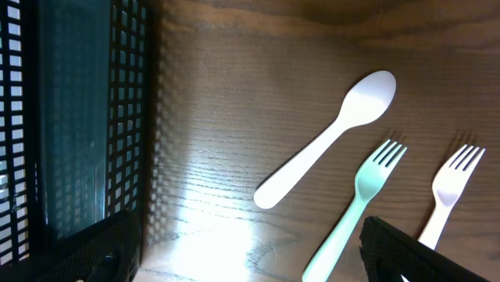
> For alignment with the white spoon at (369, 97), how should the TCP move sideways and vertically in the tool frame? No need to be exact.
right: 101 millimetres and up: 16 millimetres
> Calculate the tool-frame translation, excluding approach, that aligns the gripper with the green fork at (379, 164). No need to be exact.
right: 115 millimetres and down: 41 millimetres
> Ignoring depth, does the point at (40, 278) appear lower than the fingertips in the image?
yes
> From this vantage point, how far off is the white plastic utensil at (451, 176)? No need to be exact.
219 millimetres
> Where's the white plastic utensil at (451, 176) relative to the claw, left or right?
right
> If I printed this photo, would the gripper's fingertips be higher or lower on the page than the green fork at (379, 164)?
lower
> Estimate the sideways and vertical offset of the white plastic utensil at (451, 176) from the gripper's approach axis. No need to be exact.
right: 177 millimetres and down: 49 millimetres
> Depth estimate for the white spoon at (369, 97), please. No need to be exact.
212 millimetres
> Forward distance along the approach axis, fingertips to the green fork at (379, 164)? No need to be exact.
122 millimetres
